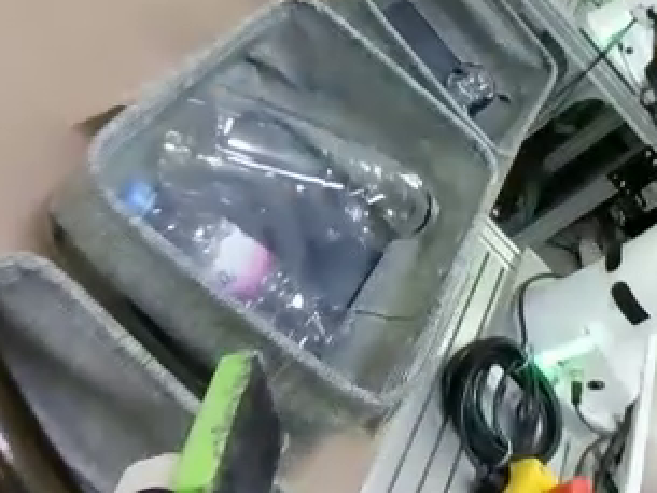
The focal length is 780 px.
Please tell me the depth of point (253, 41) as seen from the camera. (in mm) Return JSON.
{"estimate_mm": 598}

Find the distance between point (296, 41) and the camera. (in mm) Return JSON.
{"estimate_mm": 620}

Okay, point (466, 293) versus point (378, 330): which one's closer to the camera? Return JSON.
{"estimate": "point (378, 330)"}

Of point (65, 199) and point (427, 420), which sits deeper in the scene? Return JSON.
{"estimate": "point (427, 420)"}

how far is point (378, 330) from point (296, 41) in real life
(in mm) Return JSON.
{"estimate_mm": 242}

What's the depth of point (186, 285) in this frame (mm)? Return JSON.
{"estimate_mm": 408}

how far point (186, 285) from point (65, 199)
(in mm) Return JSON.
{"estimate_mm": 93}

